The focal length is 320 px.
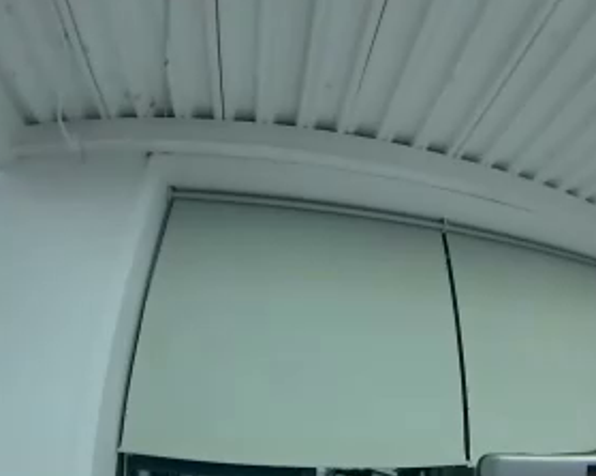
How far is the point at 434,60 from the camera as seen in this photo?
144.2 cm

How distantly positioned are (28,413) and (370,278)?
5.622 ft

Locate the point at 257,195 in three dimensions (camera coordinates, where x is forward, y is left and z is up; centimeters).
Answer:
(184.6, 22.5, 24.2)

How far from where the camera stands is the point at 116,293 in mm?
1270

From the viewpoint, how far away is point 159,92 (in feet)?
5.419

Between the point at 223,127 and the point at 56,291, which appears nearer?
the point at 56,291

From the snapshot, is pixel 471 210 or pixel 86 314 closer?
pixel 86 314

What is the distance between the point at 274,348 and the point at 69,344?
90.4 centimetres

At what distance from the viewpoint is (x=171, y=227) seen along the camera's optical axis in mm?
1713

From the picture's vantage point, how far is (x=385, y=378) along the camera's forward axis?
53.49 inches

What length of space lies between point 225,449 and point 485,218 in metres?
1.968

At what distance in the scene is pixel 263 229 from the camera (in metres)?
1.753

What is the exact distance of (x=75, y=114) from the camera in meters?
1.701

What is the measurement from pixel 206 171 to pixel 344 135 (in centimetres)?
77.7

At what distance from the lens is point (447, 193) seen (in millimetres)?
1828

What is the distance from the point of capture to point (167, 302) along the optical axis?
1474mm

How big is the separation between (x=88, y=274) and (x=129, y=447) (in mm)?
798

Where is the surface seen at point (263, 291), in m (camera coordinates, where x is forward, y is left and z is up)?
(1.552, 0.168, -0.256)

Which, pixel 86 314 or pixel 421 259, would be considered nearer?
pixel 86 314

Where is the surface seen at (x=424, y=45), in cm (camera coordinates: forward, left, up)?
(138.0, -54.3, 88.7)

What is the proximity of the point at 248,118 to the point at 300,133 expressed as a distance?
28.7 centimetres
